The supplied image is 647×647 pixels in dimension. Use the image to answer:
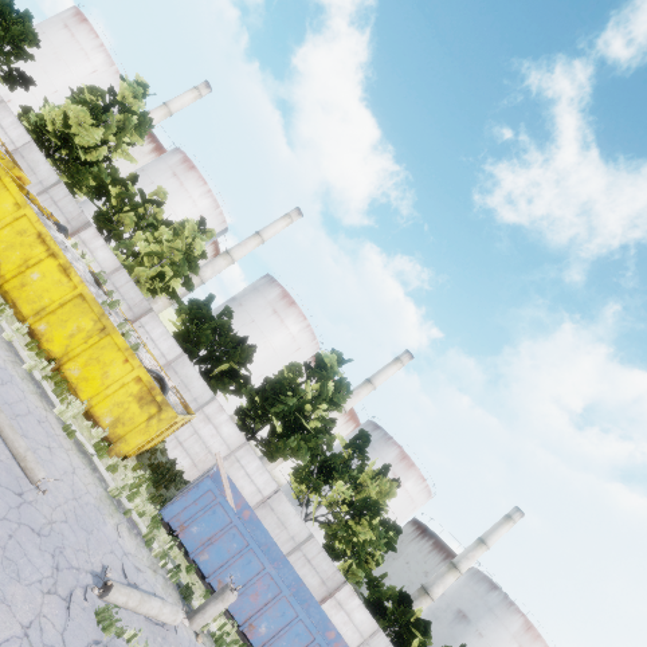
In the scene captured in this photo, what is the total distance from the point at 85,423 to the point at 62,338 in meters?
3.18

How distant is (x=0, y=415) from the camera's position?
30.0ft

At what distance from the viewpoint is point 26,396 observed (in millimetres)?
11488

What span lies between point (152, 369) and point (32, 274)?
539 cm

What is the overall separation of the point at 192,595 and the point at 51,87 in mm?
68069

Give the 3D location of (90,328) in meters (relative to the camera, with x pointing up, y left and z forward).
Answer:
(-0.21, 8.43, 15.00)

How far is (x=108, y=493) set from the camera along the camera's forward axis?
12.2 m

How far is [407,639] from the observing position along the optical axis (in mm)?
25341

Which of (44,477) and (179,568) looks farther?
(179,568)

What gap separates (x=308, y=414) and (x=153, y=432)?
1156 centimetres

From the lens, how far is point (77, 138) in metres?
24.7

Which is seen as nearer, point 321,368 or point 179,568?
point 179,568

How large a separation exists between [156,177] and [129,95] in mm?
29995

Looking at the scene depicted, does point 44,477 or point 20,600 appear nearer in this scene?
point 20,600

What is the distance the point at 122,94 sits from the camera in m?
26.6

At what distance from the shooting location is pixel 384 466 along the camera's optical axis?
2534cm

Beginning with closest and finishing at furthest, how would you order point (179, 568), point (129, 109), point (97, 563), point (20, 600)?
point (20, 600) < point (97, 563) < point (179, 568) < point (129, 109)

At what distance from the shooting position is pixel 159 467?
17.5m

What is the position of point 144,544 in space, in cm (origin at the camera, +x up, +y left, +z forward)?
(-662, 538, 1211)

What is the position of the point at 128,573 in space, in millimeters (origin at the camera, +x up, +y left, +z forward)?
(-6248, 4883, 10020)

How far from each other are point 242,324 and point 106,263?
30.6 m

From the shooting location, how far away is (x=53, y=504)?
9194 mm

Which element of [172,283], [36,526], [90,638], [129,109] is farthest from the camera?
[129,109]
